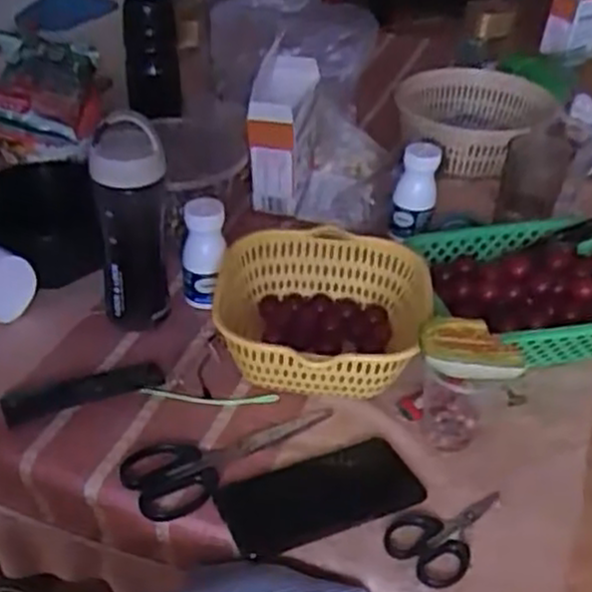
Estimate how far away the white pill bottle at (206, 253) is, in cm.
80.9
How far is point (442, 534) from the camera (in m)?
0.62
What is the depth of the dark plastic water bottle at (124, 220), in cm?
75.6
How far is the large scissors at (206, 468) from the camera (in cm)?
68.3
